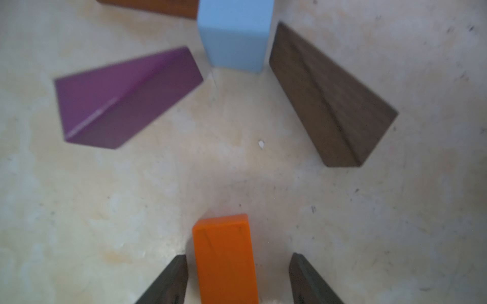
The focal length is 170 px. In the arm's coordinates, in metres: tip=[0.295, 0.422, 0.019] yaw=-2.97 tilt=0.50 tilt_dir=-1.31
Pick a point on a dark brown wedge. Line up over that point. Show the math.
Dark brown wedge: at (329, 100)
Going straight down, the gripper lands at: (241, 258)
Offset right in the image ≈ 0.037 m
Offset up in the image ≈ 0.073 m
Image right, in the arm's axes = (cos(yaw), sin(yaw)) = (cos(-2.97), sin(-2.97)) = (-0.985, -0.171)
Image up, in the arm's axes = (-sin(yaw), cos(yaw)) = (0.171, -0.985)
Move = offset right × image right + offset up × image up = 0.037 × (-0.985, -0.171) + 0.073 × (0.171, -0.985) = (-0.024, -0.078) m
Target = tip + move = (0.295, 0.422) + (-0.024, -0.078) = (0.271, 0.344) m
Distance to move = √((-0.024)² + (-0.078)²) = 0.082 m
Lined up already (within 0.02 m)? 0.082 ≥ 0.02, so no
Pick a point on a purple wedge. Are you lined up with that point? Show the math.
Purple wedge: at (126, 100)
Going straight down, the gripper lands at: (241, 258)
Offset right in the image ≈ -0.050 m
Offset up in the image ≈ 0.075 m
Image right, in the arm's axes = (cos(yaw), sin(yaw)) = (cos(-2.97), sin(-2.97)) = (-0.985, -0.171)
Image up, in the arm's axes = (-sin(yaw), cos(yaw)) = (0.171, -0.985)
Move = offset right × image right + offset up × image up = -0.050 × (-0.985, -0.171) + 0.075 × (0.171, -0.985) = (0.062, -0.065) m
Target = tip + move = (0.295, 0.422) + (0.062, -0.065) = (0.357, 0.357) m
Distance to move = √(0.062² + (-0.065)²) = 0.090 m
Lined up (within 0.02 m)? 0.090 ≥ 0.02, so no
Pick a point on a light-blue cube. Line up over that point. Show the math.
Light-blue cube: at (235, 37)
Going straight down, the gripper lands at: (241, 258)
Offset right in the image ≈ -0.001 m
Offset up in the image ≈ 0.100 m
Image right, in the arm's axes = (cos(yaw), sin(yaw)) = (cos(-2.97), sin(-2.97)) = (-0.985, -0.171)
Image up, in the arm's axes = (-sin(yaw), cos(yaw)) = (0.171, -0.985)
Move = offset right × image right + offset up × image up = -0.001 × (-0.985, -0.171) + 0.100 × (0.171, -0.985) = (0.018, -0.098) m
Target = tip + move = (0.295, 0.422) + (0.018, -0.098) = (0.313, 0.324) m
Distance to move = √(0.018² + (-0.098)²) = 0.100 m
Lined up already (within 0.02 m)? 0.100 ≥ 0.02, so no
